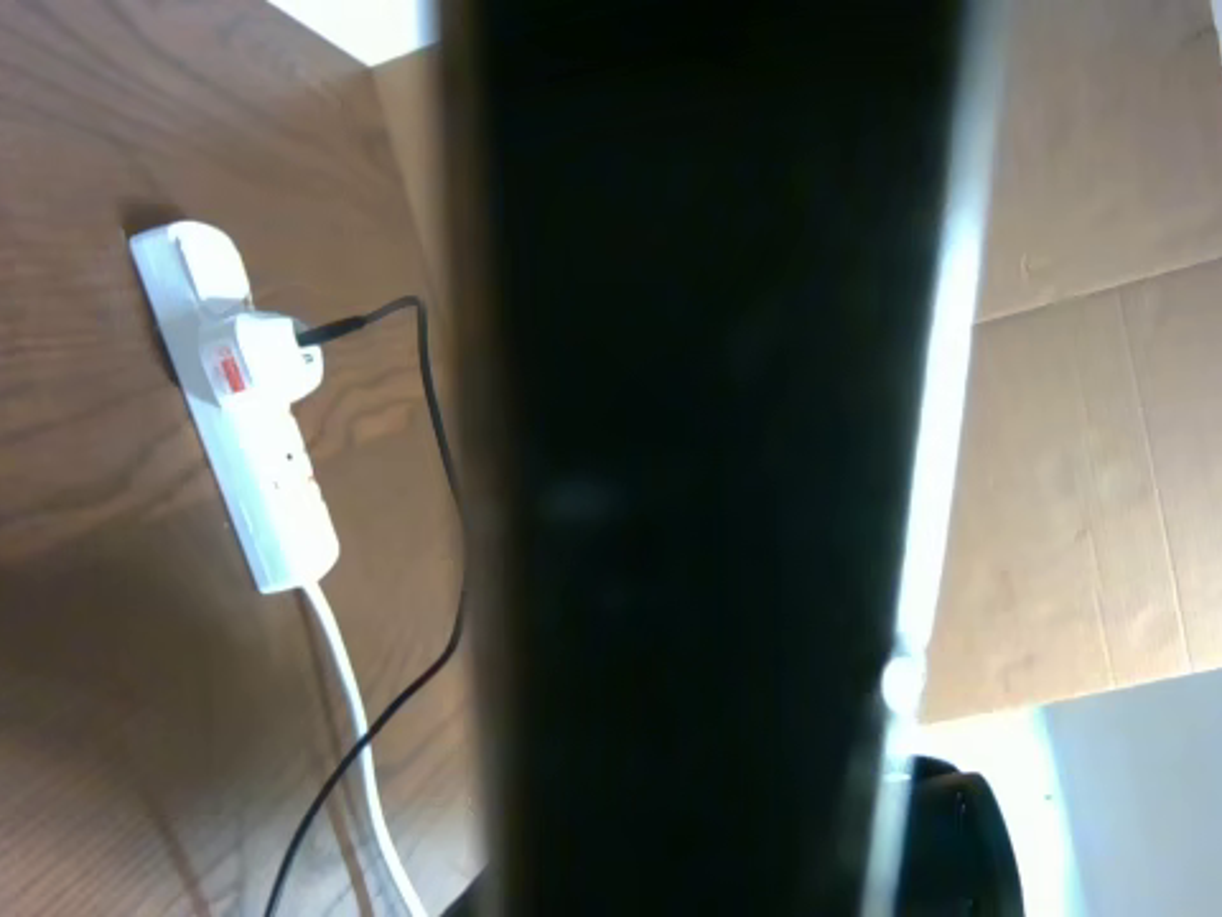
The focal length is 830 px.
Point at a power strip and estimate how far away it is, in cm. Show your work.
Location: (245, 368)
Opposite edges: (195, 223), (326, 571)
Size in pixels = √((326 - 195)² + (571 - 223)²) = 372 px
True size ≈ 20.1 cm
Distance from the camera = focal length · true size / size in pixels = 830 · 20.1 / 372 = 44.8 cm
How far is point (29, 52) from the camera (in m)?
0.389
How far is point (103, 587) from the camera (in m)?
0.356
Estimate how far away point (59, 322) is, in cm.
36.8
